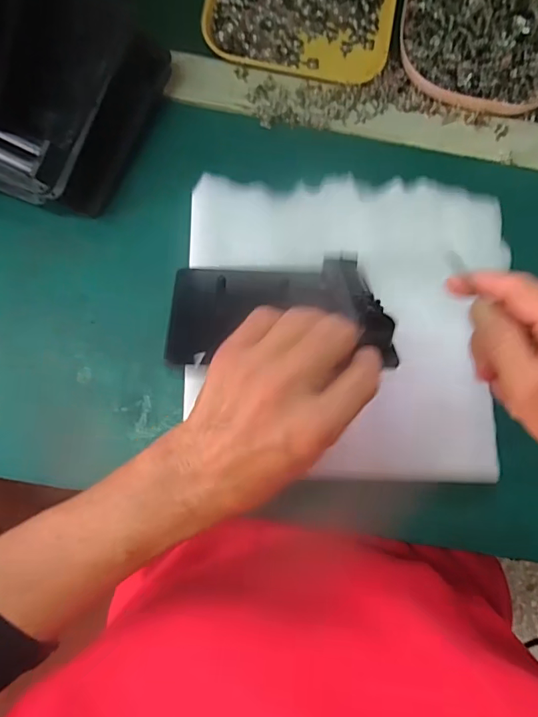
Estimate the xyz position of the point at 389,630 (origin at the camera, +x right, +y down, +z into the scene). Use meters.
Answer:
(0.064, 0.145, 0.247)

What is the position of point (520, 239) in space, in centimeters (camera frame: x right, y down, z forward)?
(19.2, -9.0, 36.6)

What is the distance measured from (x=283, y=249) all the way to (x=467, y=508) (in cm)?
23.9

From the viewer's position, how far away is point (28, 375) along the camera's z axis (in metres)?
0.357

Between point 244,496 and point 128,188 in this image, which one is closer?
point 244,496

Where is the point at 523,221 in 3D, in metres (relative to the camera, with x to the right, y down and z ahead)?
(0.196, -0.105, 0.368)

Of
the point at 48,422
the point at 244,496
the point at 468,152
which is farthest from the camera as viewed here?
the point at 468,152

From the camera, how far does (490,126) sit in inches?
15.22

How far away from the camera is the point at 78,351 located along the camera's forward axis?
0.358 meters

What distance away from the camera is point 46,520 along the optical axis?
0.250 meters

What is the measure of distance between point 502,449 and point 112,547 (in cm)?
26.9

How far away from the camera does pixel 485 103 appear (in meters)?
0.382

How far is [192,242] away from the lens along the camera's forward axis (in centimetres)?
35.8

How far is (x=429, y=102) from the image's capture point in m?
0.385

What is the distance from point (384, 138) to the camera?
1.277 feet

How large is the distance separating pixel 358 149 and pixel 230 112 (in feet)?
0.338

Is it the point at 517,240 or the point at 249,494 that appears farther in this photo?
the point at 517,240

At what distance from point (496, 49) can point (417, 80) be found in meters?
0.067

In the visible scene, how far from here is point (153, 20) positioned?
1.301 ft

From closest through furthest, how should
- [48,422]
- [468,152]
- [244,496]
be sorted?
[244,496], [48,422], [468,152]

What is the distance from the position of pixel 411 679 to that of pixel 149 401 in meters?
0.238

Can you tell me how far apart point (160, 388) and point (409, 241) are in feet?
0.699
